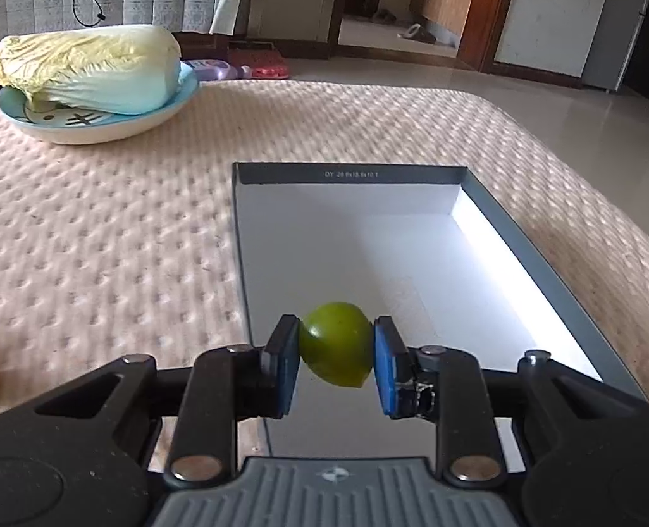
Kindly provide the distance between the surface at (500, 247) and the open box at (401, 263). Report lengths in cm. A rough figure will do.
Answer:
7
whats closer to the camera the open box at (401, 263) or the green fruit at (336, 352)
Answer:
green fruit
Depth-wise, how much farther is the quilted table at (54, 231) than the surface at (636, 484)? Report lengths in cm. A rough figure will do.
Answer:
23
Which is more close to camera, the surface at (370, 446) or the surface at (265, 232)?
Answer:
surface at (370, 446)
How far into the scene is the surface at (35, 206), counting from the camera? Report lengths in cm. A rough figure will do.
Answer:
29
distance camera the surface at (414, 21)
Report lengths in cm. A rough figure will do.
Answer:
325
